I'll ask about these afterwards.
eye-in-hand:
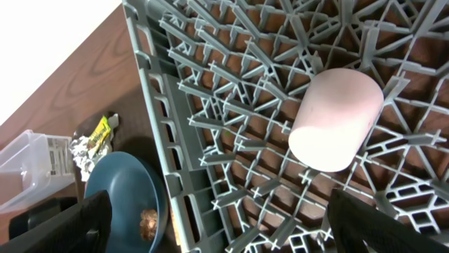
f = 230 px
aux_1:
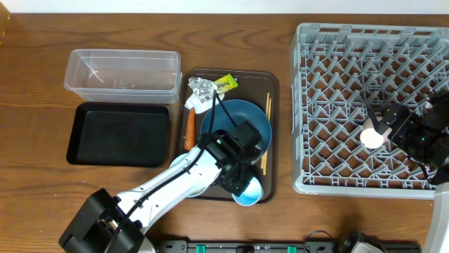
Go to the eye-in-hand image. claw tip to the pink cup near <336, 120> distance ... 148 mm
